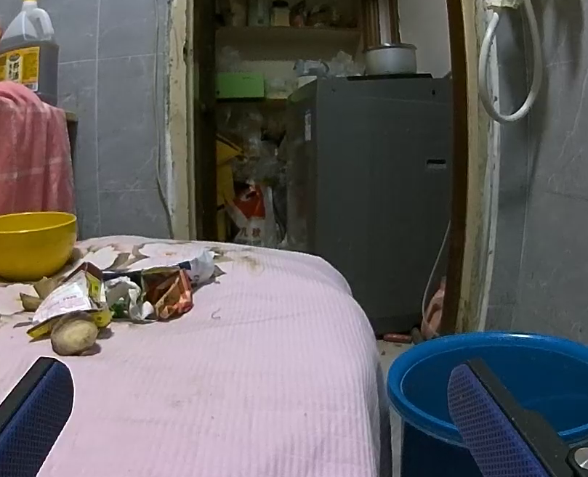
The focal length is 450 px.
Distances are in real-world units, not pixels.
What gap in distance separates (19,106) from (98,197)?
1.140 feet

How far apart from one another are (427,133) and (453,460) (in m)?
1.183

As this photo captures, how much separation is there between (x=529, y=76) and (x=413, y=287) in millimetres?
775

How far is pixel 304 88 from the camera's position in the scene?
4.687ft

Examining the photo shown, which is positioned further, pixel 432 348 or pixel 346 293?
pixel 432 348

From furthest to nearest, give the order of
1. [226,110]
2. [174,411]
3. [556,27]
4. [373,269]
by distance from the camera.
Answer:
[226,110] > [373,269] > [556,27] > [174,411]

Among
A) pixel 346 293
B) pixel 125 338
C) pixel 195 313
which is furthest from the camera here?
pixel 346 293

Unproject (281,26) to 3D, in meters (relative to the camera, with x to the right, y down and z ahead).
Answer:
(-0.047, -1.069, 2.082)

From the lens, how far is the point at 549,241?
0.920 metres

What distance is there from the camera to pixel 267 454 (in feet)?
0.708

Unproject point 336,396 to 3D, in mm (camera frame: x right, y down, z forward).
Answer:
(28, 100, 271)

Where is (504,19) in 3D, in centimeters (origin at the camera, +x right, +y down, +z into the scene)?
(52.7, -53.0, 91.7)

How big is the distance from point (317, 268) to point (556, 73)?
0.767 metres

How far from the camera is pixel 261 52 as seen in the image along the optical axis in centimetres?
215.8

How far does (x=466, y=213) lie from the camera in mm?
1072

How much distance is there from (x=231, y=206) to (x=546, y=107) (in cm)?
131.7

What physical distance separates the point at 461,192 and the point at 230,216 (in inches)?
42.20

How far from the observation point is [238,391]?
0.266 meters

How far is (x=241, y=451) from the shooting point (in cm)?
21.4

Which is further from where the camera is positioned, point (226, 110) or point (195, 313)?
point (226, 110)

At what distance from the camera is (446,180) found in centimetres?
139.6

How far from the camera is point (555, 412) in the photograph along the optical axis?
1.545 ft

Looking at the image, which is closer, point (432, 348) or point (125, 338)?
point (125, 338)
